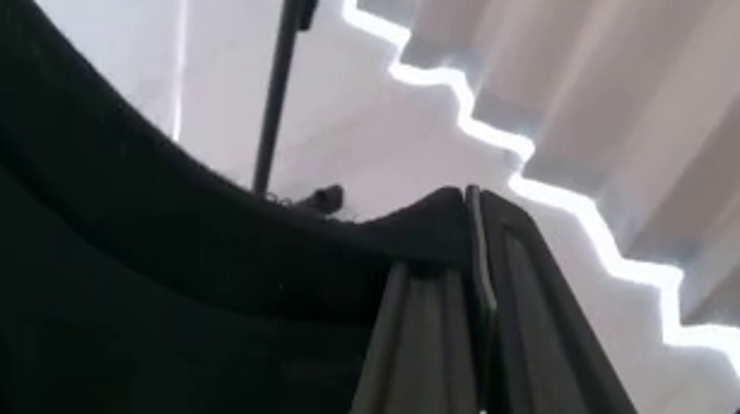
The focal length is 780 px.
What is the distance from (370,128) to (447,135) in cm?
16.2

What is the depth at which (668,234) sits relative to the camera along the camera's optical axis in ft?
4.858

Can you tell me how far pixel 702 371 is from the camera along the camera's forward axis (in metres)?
1.362

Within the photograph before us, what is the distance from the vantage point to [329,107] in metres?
1.605

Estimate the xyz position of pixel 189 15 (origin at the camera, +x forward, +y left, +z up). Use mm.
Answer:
(1663, 377, 400)

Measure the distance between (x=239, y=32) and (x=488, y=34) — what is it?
52.2cm

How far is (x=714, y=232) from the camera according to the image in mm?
1435

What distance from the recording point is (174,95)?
1.519 m

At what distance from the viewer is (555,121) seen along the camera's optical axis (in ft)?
5.121

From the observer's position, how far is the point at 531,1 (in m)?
1.488

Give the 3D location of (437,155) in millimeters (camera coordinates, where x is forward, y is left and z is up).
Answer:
(1578, -139, 103)

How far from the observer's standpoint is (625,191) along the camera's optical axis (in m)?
1.530

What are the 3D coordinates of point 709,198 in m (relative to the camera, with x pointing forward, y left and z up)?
(1.408, -0.627, 0.015)

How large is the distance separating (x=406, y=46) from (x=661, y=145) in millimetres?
606

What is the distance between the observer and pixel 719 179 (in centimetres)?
137.8
